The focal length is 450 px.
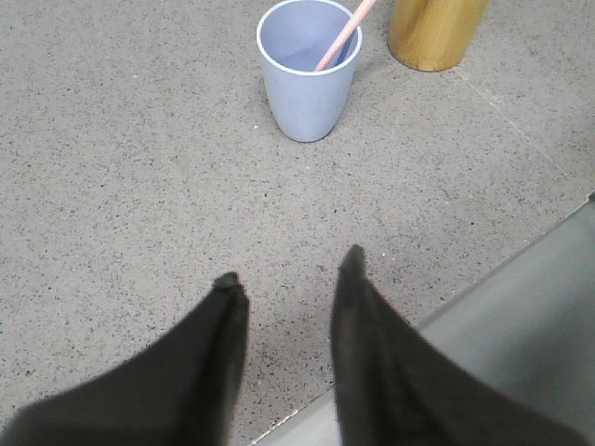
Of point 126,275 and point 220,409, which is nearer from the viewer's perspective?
point 220,409

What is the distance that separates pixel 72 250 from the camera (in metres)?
0.374

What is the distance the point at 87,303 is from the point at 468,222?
0.313 metres

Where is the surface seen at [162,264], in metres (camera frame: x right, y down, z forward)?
(-0.110, 0.050, 0.369)

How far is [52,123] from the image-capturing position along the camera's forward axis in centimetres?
43.1

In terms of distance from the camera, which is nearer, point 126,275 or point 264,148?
point 126,275

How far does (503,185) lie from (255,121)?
9.13 inches

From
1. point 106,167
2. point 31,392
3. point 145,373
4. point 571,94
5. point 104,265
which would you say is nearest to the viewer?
point 145,373

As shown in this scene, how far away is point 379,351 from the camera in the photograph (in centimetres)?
8.7

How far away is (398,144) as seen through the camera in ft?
1.385

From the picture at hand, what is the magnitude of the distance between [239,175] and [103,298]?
149 millimetres

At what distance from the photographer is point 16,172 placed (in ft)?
1.335

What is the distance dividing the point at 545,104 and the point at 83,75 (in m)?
0.454

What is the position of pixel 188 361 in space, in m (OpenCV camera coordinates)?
(-0.018, 0.027, 0.076)

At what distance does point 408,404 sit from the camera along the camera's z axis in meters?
0.072

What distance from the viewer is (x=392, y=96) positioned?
0.448 meters

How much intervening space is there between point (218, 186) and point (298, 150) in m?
0.080

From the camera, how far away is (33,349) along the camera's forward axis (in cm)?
33.9

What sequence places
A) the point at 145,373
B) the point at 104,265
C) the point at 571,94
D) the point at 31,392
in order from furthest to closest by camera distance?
the point at 571,94, the point at 104,265, the point at 31,392, the point at 145,373

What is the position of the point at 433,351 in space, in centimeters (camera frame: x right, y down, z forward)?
(2.5, 2.7, 8.4)

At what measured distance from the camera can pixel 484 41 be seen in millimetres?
481
